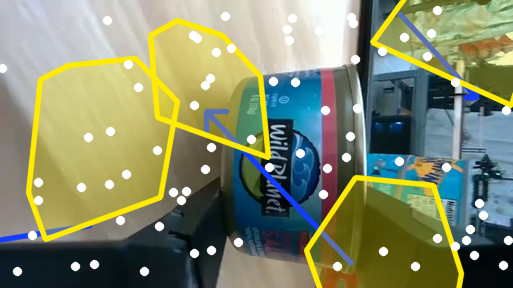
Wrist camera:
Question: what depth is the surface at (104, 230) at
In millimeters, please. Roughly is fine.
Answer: around 99 mm

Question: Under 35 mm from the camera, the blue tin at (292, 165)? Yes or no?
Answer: no

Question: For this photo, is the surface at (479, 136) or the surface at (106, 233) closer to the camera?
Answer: the surface at (106, 233)

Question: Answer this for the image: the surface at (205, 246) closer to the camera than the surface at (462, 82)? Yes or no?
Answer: yes

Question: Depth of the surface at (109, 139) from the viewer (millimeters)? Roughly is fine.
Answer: around 99 mm

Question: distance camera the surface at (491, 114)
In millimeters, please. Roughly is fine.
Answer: around 2720 mm

